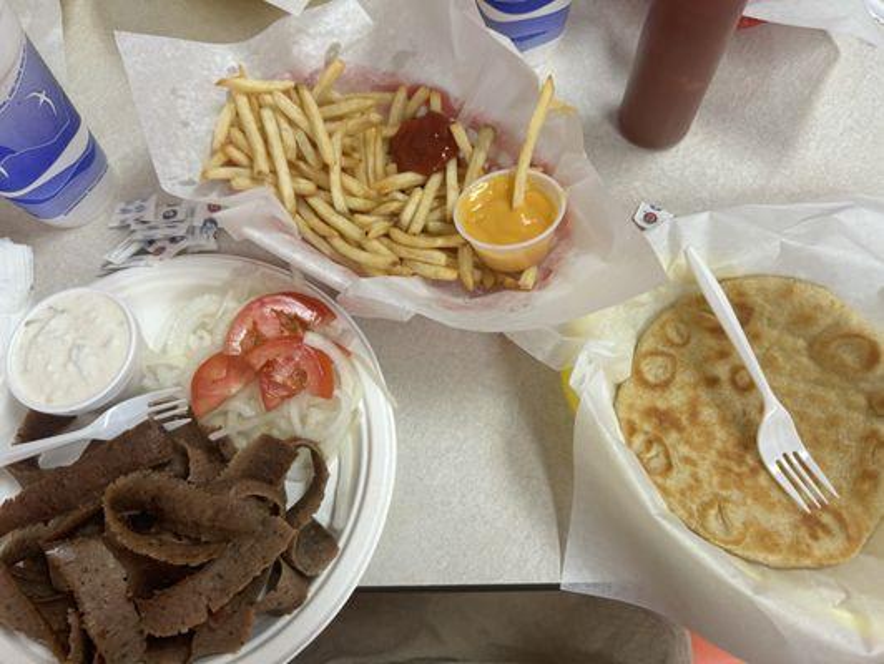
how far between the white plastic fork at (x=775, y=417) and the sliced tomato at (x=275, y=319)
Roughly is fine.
11 in
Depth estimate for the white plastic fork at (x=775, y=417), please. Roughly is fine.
21 in
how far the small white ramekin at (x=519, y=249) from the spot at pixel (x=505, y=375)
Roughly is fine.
3 in
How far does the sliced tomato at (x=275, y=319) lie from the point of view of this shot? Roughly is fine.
21 in
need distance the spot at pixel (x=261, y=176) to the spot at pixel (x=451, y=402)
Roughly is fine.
7 in
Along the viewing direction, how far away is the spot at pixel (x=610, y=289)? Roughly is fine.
20 in
